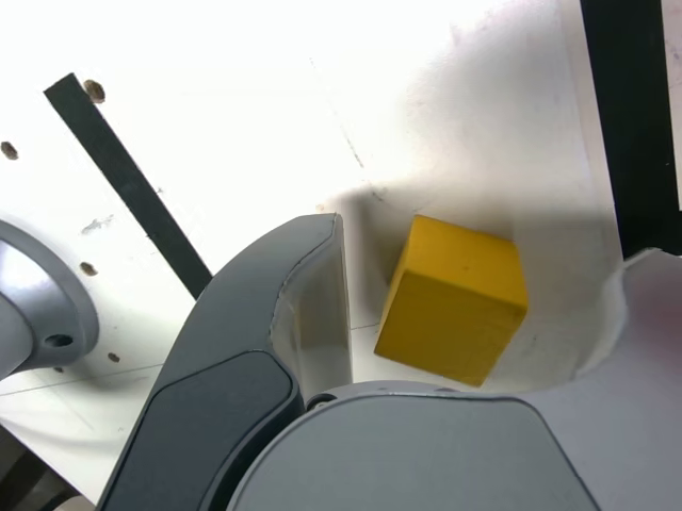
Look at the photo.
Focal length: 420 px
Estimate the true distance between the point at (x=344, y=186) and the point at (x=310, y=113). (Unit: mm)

Just about 30 millimetres.

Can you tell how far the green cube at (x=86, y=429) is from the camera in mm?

There isn't a green cube in this view.

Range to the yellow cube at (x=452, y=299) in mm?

128 millimetres from the camera.

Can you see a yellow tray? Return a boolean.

false

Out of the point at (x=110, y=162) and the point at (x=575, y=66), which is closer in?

That would be the point at (x=575, y=66).

